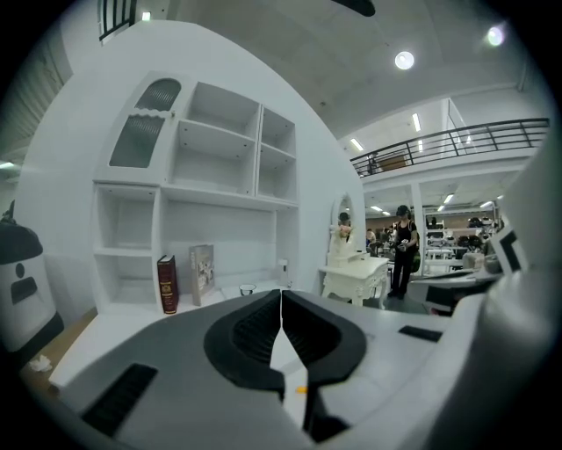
In camera coordinates, point (376,131) has a depth of 12.7 ft.
In camera coordinates, point (331,232) has a depth of 4.6 ft.
The distance from point (331,232) to point (349,237) is 1.5 ft.
The depth of point (349,237) is 5.5 ft.
The distance from the camera to point (170,202) is 2.0 ft.
From the lens, point (205,129) is about 1.7 ft away.
